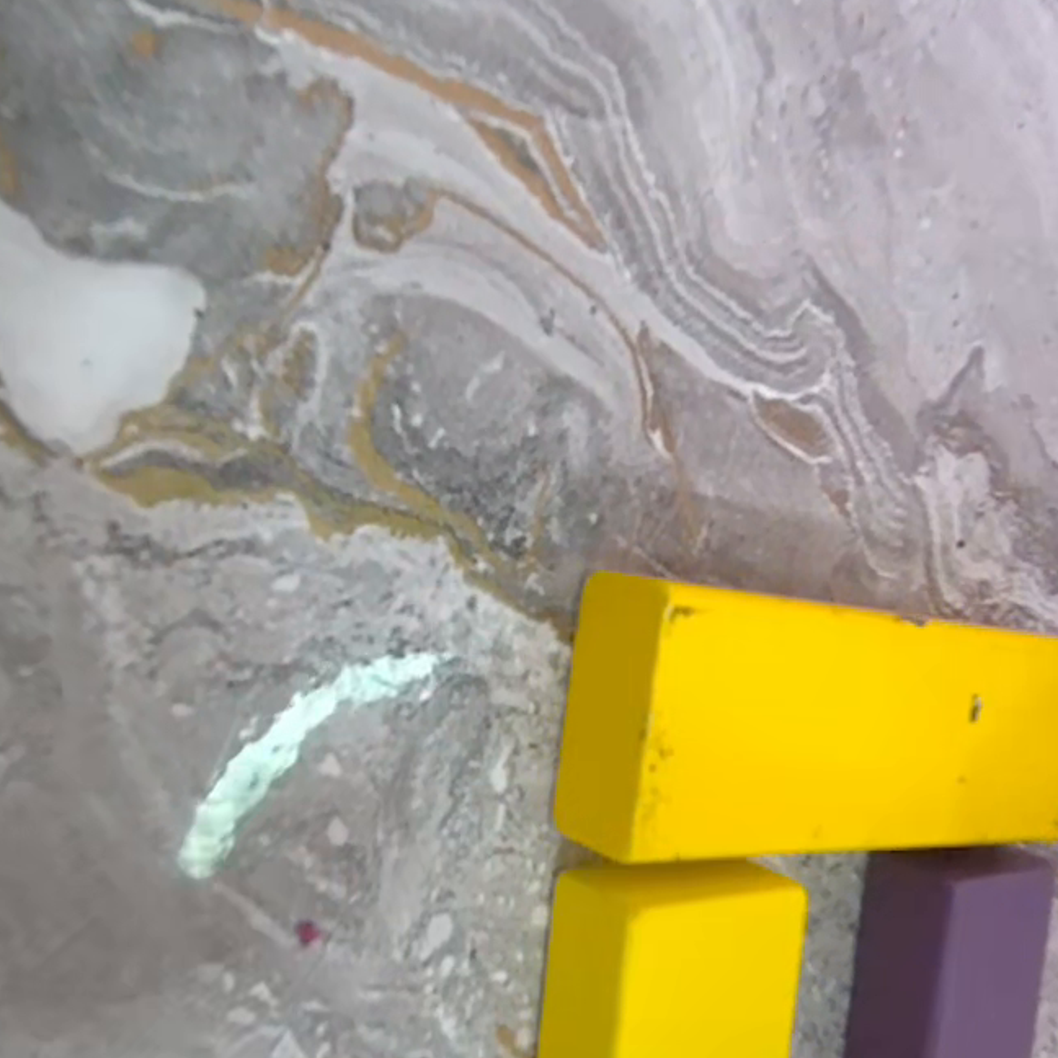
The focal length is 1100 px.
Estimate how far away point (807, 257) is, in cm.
14.6
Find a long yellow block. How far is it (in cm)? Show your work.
Pixel: (769, 727)
Edge pixels: (806, 852), (841, 608)
Apparent size = √((841 - 806)² + (852 - 608)²) = 246 px
Physical size ≈ 2.9 cm
Distance = focal length × physical size / apparent size = 1100 × 2.9 / 246 = 13.0 cm
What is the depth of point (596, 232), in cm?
12.7
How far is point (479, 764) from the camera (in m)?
0.127
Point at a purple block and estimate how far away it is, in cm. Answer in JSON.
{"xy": [954, 910], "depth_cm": 15.7}
